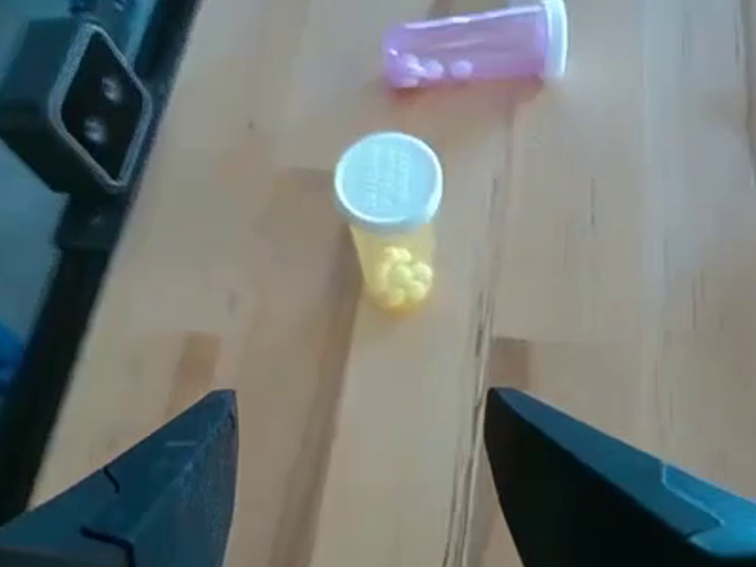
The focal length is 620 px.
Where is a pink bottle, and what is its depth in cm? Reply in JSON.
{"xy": [504, 42], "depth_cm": 21.9}
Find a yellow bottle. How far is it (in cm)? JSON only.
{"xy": [387, 171], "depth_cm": 15.1}
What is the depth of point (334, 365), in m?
0.198
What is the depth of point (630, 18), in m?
0.231
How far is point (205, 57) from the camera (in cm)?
25.7
